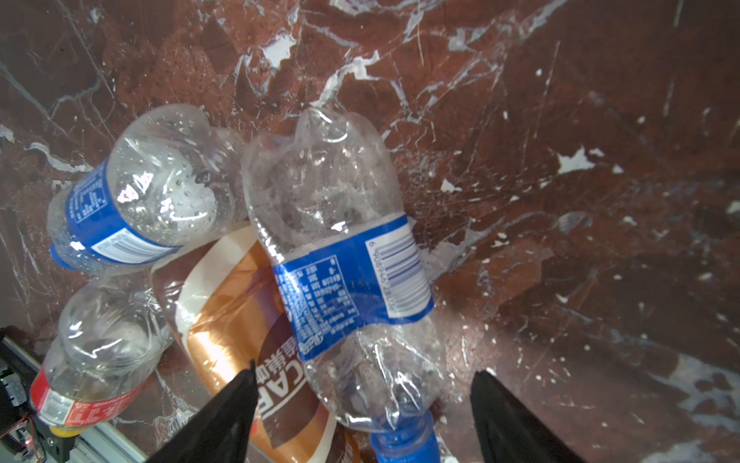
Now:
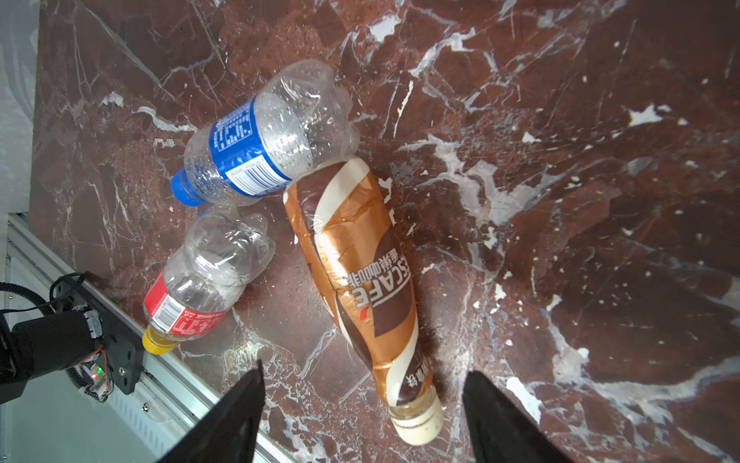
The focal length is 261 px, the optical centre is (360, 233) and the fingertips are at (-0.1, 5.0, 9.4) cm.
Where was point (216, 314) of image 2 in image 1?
[122, 396]
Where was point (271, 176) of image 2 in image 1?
[147, 247]
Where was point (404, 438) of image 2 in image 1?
out of view
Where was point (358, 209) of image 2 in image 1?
[232, 303]
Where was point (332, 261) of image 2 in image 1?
[207, 369]
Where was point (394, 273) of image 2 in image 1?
[289, 372]
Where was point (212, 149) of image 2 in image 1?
[69, 220]
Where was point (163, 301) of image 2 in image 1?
[47, 395]
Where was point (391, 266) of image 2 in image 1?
[285, 363]
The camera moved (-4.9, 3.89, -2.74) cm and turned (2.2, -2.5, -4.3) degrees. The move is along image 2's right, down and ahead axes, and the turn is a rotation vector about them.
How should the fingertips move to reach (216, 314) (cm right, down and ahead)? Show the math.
In image 1: (122, 396)
Lens distortion: small
With the camera's turn undone = (122, 396) rotated by (-2.2, 2.5, 4.3) degrees = (125, 386)
Disparity in x = 125 − 216 = -91 px
Pixels from centre = 125 − 360 = -235 px
Depth = (focal length × move right − pixels from centre × move ahead) / disparity = (261 × (-4.9) − (-235) × (-2.74)) / (-91) = (-1278.9 − 643.9) / (-91) = -1922.8 / (-91) = 21.1 cm
Right of the camera ≈ -11.6 cm
Down from the camera ≈ 6.1 cm
Offset = (right, down, depth) − fingertips = (-11.6, 6.1, 21.1) − (-0.1, 5.0, 9.4) = (-11.5, 1.1, 11.7) cm
Between the fingers? no
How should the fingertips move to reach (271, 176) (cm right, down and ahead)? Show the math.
In image 1: (147, 247)
Lens distortion: small
With the camera's turn undone = (147, 247) rotated by (-2.2, 2.5, 4.3) degrees = (164, 241)
Disparity in x = 164 − 271 = -107 px
Pixels from centre = 164 − 360 = -196 px
Depth = (focal length × move right − pixels from centre × move ahead) / disparity = (261 × (-4.9) − (-196) × (-2.74)) / (-107) = (-1278.9 − 537.04) / (-107) = -1815.94 / (-107) = 17.0 cm
Right of the camera ≈ -5.8 cm
Down from the camera ≈ -3.5 cm
Offset = (right, down, depth) − fingertips = (-5.8, -3.5, 17.0) − (-0.1, 5.0, 9.4) = (-5.7, -8.5, 7.6) cm
Between the fingers? no
